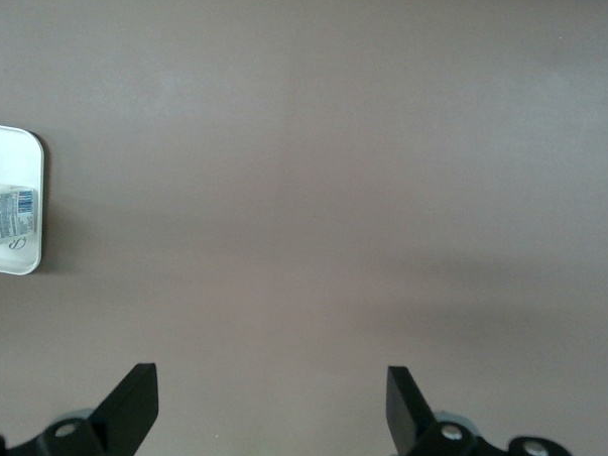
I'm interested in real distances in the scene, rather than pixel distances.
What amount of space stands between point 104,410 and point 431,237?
1.695ft

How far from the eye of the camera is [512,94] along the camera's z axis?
529 mm

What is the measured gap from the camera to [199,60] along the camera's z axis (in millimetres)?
536

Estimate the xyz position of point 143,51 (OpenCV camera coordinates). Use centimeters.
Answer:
(-22.2, -24.3, 53.7)

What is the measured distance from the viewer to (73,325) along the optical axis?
616 millimetres

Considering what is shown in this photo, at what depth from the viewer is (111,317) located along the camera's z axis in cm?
61.1

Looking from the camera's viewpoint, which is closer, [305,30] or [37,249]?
[305,30]

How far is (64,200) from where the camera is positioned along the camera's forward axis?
1.903ft

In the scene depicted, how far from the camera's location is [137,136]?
21.98 inches

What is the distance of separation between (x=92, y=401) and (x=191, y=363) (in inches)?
7.39

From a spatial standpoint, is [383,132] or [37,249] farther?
[37,249]

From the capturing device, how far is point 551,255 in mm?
566

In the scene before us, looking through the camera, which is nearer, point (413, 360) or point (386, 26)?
point (386, 26)

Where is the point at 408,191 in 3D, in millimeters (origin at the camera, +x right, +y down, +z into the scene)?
(149, -52, 557)

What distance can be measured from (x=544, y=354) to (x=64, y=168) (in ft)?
2.551

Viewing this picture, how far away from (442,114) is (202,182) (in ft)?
1.149

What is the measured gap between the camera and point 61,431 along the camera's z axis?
0.338ft

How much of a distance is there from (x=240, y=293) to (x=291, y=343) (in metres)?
0.113

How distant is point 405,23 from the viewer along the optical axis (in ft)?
1.700

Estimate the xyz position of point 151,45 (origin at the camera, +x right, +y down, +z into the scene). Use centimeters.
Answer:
(-21.0, -25.1, 53.5)

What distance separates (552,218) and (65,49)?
0.727 meters
